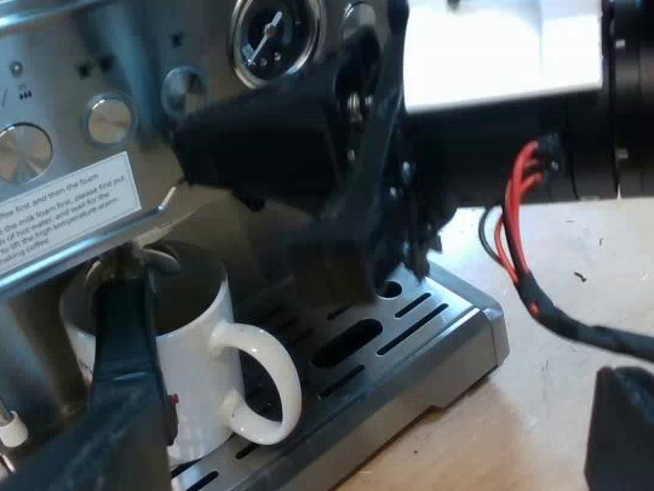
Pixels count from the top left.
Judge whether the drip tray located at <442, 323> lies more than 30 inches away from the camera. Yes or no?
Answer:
no
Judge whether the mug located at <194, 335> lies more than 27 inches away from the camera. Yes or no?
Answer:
no
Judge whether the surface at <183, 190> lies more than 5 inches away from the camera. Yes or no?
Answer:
yes
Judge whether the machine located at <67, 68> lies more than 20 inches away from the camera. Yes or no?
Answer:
no
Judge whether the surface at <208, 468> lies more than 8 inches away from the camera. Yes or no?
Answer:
yes
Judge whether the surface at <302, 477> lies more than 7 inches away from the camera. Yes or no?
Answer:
yes
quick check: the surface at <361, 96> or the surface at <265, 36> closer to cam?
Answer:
The surface at <361, 96> is closer to the camera.
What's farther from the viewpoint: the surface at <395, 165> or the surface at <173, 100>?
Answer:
That would be the surface at <173, 100>.
